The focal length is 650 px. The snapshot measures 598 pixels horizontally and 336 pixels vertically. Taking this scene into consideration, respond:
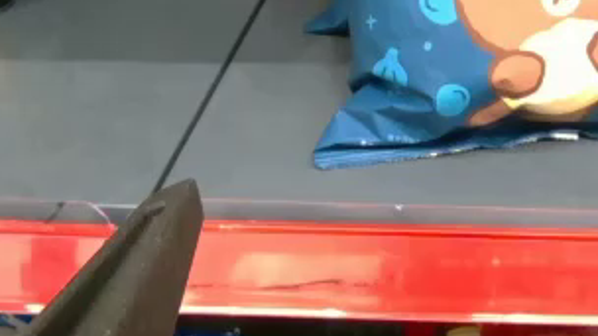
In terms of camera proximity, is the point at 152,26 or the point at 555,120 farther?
the point at 152,26

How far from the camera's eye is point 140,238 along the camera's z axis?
10.9cm

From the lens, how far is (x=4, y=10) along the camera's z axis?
483 mm

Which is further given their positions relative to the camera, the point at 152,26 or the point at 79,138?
the point at 152,26

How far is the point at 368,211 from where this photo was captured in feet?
0.884

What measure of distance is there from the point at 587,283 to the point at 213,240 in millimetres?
157

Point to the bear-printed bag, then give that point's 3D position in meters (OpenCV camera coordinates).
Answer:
[538,6], at (0.099, -0.067, 0.259)

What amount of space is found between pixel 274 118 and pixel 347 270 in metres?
0.098

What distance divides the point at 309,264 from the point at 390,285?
3.5 centimetres

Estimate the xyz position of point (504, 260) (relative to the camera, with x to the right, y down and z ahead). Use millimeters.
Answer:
(85, 38, 255)

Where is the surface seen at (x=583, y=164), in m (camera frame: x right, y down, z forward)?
(0.130, -0.002, 0.280)

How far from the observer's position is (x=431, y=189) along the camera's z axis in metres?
0.274

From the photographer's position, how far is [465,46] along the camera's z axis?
26.3 centimetres

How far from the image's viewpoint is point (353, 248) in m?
0.265

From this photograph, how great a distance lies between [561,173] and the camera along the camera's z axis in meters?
0.276

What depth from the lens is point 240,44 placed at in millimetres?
414

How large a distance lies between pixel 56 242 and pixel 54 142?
63 mm
